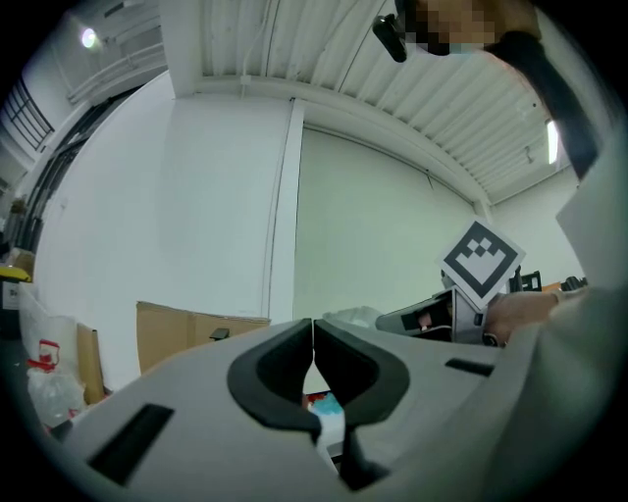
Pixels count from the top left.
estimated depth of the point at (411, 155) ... 149 cm
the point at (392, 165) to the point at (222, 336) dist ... 202 cm
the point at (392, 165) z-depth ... 145 cm
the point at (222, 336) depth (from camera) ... 36 cm
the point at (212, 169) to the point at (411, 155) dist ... 212 cm
